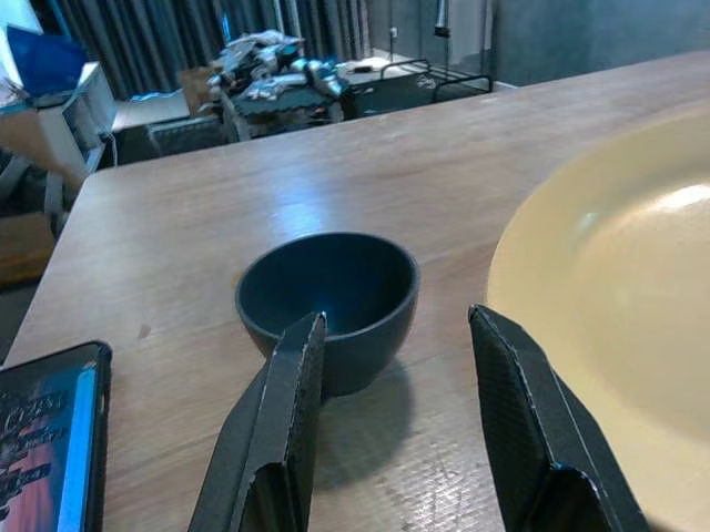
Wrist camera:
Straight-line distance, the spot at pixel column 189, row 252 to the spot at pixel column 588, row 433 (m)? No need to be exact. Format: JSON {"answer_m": 0.41}
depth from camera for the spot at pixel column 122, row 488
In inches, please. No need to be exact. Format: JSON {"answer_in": 9}
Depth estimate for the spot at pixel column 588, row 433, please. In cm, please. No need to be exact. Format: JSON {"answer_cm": 7}
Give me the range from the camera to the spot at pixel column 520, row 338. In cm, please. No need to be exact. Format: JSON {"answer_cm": 9}
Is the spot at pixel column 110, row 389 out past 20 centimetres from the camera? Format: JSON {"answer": true}
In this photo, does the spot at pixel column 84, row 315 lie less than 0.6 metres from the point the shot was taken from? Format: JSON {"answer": true}
